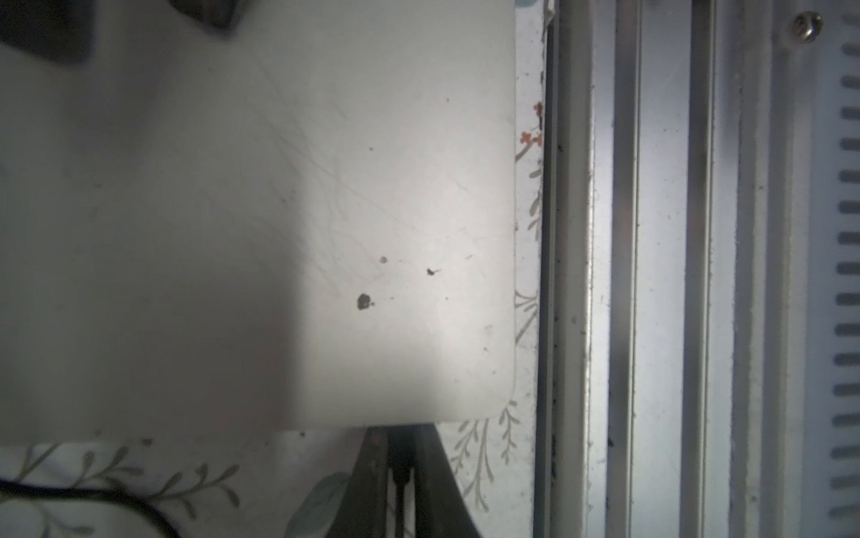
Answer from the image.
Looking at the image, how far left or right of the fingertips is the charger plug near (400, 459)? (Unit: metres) 0.003 meters left
